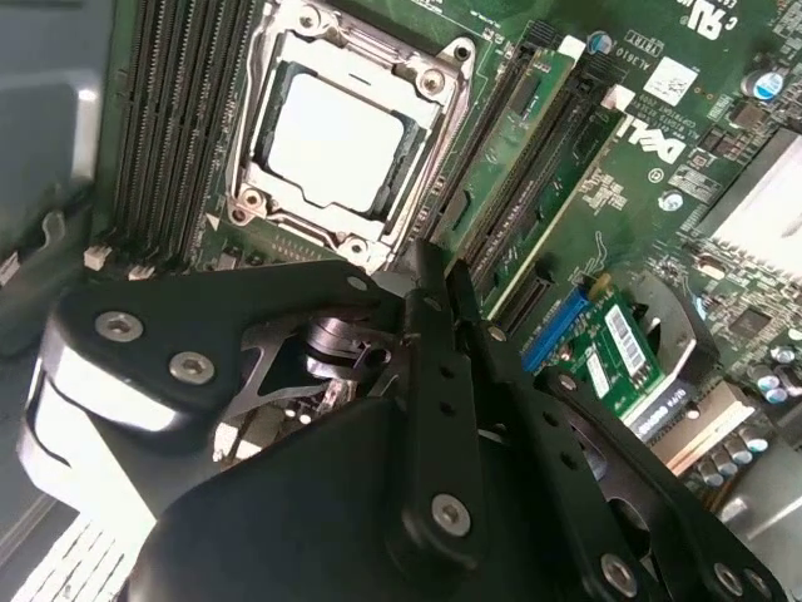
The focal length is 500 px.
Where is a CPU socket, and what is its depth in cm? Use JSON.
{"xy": [352, 116], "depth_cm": 17.8}
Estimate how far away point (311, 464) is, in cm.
7.2
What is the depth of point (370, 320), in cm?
12.3
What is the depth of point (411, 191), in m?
0.192
